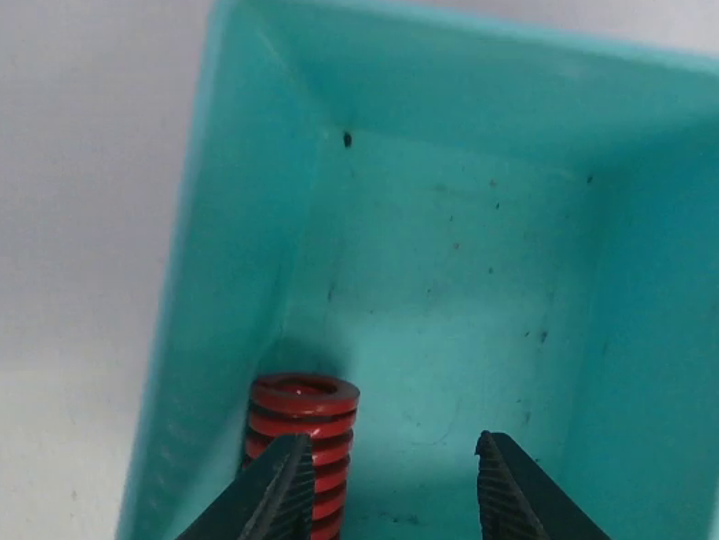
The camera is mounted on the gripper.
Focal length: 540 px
Measure the straight-line distance from the white table at column 46, row 147 to the teal bin at column 664, row 285.
Answer: About 183 mm
From this vantage point, how far off is the point at column 535, row 259?
Answer: About 157 mm
Range to the teal bin at column 664, row 285?
Answer: About 123 mm
Under 330 mm from the camera, the white table at column 46, row 147?
Answer: Yes
I need the actual distance from the point at column 483, row 107 to the point at column 32, row 55, not the on-screen one.
Answer: About 143 mm
camera distance: the point at column 569, row 489 less than the point at column 483, row 107?
Answer: No
